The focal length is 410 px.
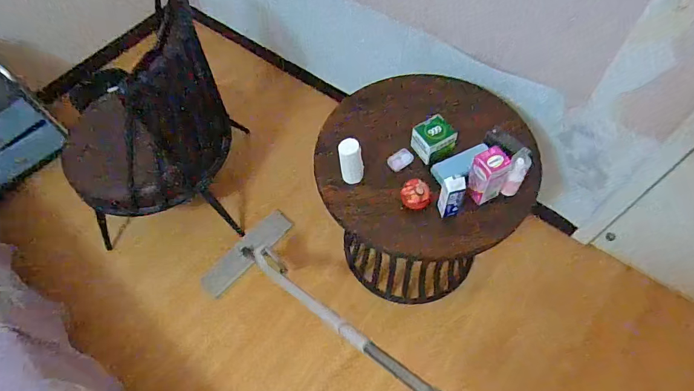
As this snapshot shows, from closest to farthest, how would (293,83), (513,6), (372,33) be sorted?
(513,6) → (372,33) → (293,83)

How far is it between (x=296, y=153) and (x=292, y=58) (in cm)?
56.4

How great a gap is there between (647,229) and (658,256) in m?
0.096

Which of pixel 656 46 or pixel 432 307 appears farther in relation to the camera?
pixel 432 307

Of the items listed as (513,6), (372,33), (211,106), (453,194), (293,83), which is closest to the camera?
(453,194)

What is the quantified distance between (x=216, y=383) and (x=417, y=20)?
1506mm

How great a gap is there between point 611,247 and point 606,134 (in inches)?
18.19

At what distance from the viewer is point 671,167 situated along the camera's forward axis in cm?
110.3

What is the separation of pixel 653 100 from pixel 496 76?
48.6 centimetres

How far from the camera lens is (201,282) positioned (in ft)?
5.242

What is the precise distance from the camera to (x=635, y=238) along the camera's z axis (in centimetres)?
132.1

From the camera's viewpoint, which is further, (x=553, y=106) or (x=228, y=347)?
(x=228, y=347)

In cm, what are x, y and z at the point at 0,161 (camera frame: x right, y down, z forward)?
(-116.1, -11.2, 136.4)

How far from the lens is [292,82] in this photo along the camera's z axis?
6.584 ft

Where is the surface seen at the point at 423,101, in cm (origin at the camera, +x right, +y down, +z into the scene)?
(20.6, -25.2, 109.9)

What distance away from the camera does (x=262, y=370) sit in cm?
144.5

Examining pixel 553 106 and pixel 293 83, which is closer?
pixel 553 106

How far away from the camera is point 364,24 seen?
65.61 inches

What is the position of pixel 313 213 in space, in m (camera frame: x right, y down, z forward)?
(-0.133, 0.071, 1.617)

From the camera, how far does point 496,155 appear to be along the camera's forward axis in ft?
3.013

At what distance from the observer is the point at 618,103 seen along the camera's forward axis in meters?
1.115

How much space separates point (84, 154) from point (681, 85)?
70.48 inches

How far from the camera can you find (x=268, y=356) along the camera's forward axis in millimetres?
1460
